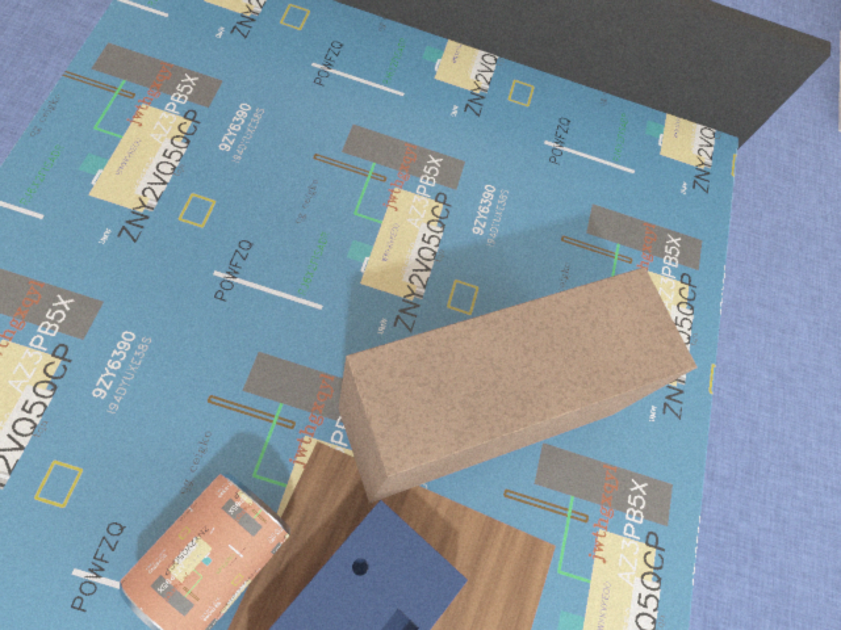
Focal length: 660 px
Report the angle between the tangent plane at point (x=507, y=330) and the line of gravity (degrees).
90°.

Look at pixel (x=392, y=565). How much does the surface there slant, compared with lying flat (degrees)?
0°.

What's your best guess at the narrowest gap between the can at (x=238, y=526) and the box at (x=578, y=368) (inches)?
3 inches.

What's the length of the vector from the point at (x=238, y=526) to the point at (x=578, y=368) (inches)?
11 inches.

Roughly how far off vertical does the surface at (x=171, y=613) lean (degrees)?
71°.

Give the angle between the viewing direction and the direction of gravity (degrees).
24°.

